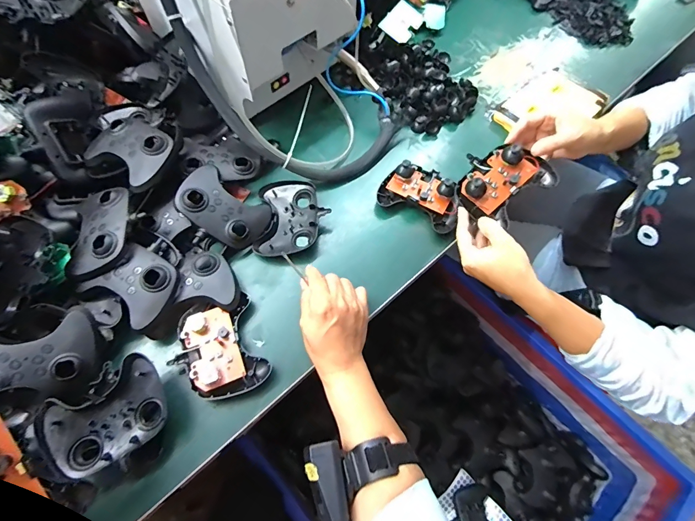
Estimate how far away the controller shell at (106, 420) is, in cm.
38.1
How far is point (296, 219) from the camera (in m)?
0.501
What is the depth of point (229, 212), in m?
0.472
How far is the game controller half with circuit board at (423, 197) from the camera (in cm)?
53.0
